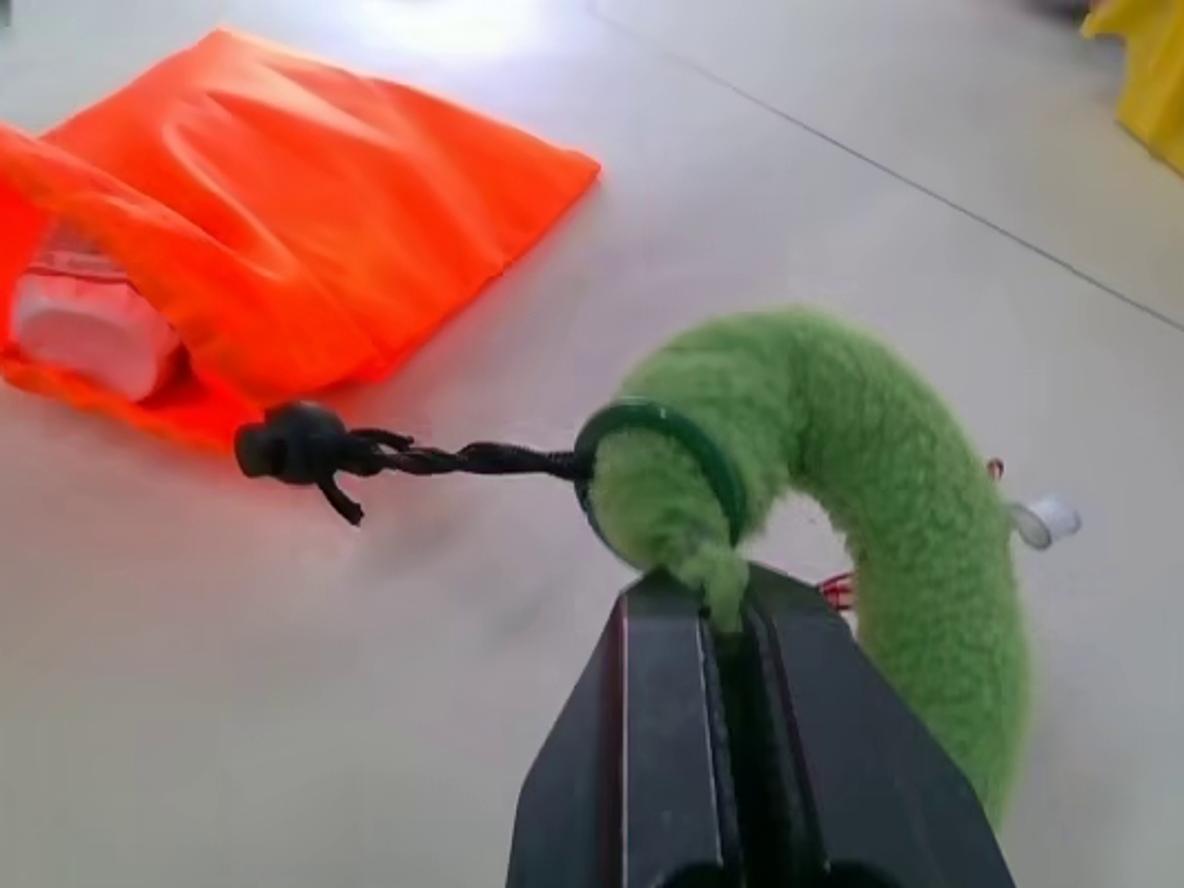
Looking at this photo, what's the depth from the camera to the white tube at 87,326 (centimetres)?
20.7 centimetres

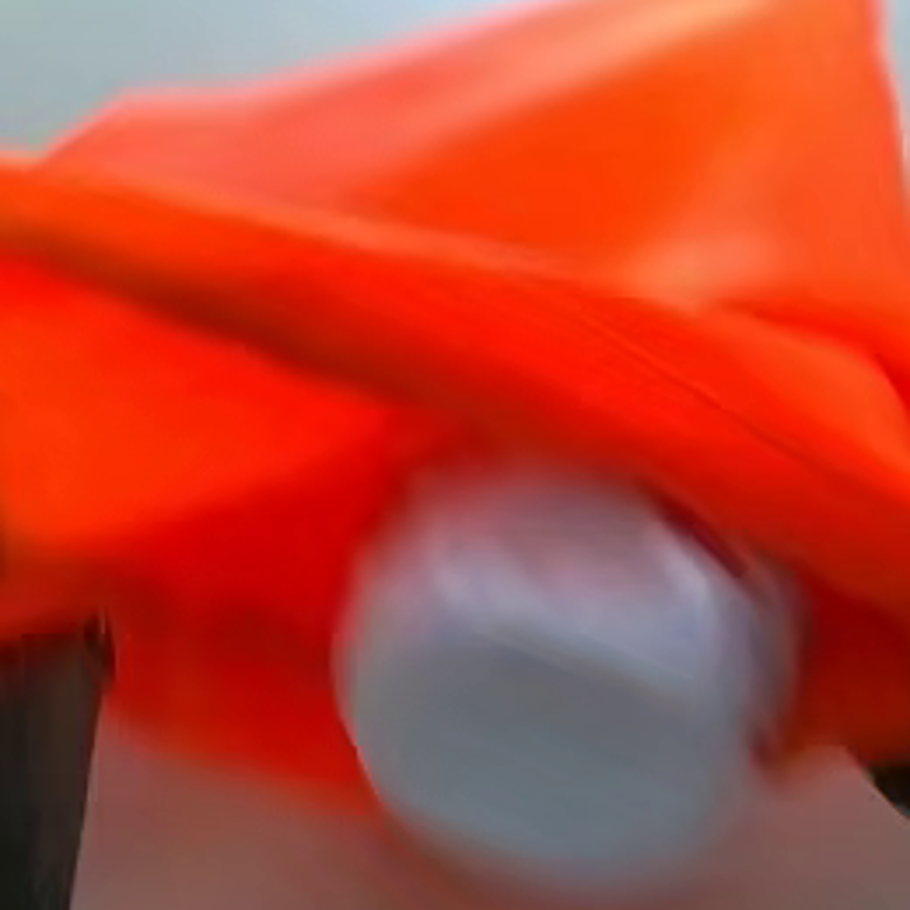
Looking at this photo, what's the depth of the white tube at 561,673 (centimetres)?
9.3 centimetres

